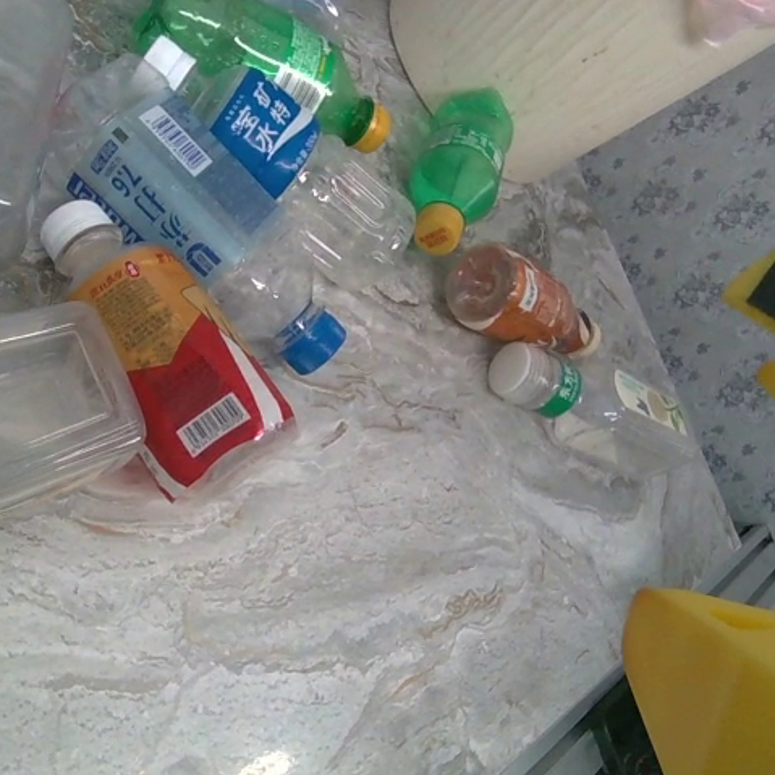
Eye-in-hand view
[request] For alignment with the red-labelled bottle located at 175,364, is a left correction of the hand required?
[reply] yes
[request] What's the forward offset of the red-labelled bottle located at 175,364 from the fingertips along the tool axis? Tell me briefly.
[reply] 14 cm.
